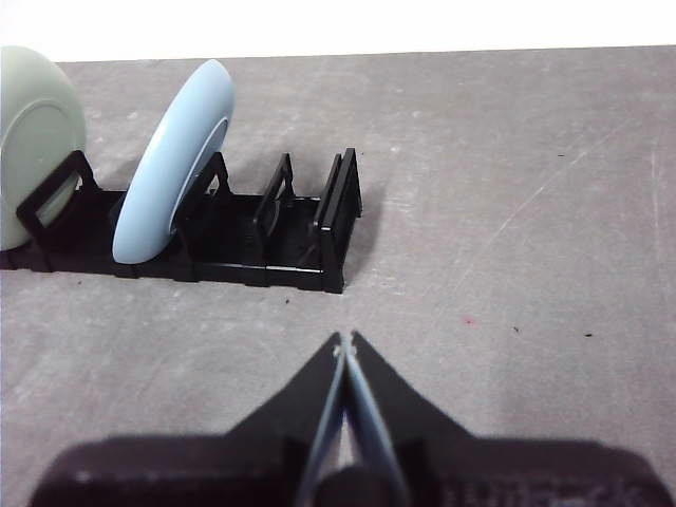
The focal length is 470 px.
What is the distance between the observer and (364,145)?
591 mm

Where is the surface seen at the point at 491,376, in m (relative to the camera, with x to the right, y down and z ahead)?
(0.107, 0.092, 0.353)

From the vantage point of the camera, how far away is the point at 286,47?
80.3cm

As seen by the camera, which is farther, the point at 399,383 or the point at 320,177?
the point at 320,177

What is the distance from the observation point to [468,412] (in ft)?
1.103

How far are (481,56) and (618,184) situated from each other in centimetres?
33.8

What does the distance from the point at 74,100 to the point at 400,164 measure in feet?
1.132

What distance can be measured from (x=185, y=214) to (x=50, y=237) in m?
0.171

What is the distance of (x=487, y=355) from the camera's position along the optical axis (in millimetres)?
366

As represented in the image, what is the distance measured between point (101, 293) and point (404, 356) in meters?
0.295

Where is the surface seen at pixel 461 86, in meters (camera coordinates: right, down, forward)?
(0.159, -0.232, 0.665)

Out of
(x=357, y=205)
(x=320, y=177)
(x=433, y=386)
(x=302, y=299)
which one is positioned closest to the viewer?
(x=433, y=386)

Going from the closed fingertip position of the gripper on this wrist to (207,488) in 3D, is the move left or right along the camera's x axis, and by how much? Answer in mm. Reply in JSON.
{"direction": "left", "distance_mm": 16}

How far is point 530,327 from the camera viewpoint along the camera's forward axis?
378mm

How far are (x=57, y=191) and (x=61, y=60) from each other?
22.22 inches

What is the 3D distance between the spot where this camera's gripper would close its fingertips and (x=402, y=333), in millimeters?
273

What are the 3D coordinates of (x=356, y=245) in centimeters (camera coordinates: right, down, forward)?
(1.0, -0.7, 46.9)

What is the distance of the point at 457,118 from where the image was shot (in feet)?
1.993

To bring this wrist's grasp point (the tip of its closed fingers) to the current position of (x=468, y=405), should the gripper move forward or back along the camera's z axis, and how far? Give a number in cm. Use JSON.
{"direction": "forward", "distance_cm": 21.7}

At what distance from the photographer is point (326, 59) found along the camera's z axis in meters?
0.778

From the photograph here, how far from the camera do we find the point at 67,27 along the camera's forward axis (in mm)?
851

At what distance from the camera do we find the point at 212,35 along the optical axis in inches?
31.99

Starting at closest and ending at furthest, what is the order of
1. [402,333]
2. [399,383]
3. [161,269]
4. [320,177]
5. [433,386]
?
1. [399,383]
2. [433,386]
3. [402,333]
4. [161,269]
5. [320,177]

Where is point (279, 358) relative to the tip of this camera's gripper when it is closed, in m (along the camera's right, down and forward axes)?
(-0.055, 0.057, 0.262)

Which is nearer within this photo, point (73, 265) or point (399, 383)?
point (399, 383)

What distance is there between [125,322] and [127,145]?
0.321 metres

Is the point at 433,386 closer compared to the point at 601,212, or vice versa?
the point at 433,386
